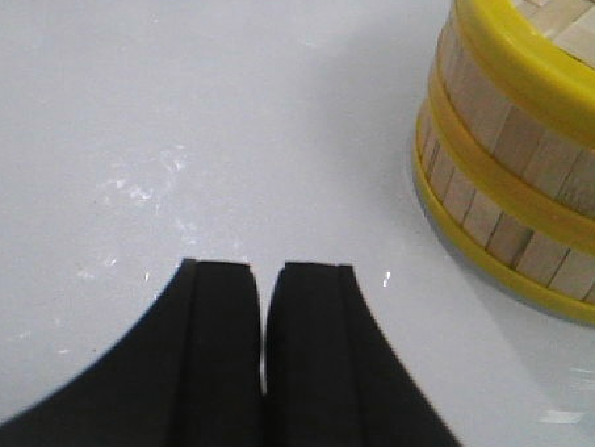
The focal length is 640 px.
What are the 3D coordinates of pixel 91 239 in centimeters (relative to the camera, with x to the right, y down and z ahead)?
(-12.1, 1.0, 37.5)

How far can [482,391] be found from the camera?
1.096 ft

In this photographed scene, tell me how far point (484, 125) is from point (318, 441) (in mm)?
269

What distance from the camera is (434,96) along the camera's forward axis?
0.36 metres

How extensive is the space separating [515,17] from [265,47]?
239mm

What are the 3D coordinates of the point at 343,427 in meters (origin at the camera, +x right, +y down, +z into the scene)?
(0.005, 0.023, 0.077)

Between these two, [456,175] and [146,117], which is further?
[146,117]

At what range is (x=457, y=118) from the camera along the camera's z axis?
1.109 feet

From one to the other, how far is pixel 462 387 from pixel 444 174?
0.11 meters

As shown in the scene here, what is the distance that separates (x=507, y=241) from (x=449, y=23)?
0.12m

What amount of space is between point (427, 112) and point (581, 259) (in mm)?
119

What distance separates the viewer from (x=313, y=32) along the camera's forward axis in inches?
19.67

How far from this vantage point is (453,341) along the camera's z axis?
34.9cm

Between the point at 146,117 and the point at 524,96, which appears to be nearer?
the point at 524,96

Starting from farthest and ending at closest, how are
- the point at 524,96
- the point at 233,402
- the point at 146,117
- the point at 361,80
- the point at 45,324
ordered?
the point at 361,80 → the point at 146,117 → the point at 45,324 → the point at 524,96 → the point at 233,402

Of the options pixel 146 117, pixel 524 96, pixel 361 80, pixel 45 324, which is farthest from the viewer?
pixel 361 80

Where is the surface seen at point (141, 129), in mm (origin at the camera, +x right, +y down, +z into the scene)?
(-106, -64, 430)

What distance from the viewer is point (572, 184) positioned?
29.5cm

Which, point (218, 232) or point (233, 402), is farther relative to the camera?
point (218, 232)

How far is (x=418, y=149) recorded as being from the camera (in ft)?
1.33

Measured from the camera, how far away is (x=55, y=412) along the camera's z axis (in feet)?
0.23

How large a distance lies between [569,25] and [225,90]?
0.805 ft

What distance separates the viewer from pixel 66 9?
19.92 inches
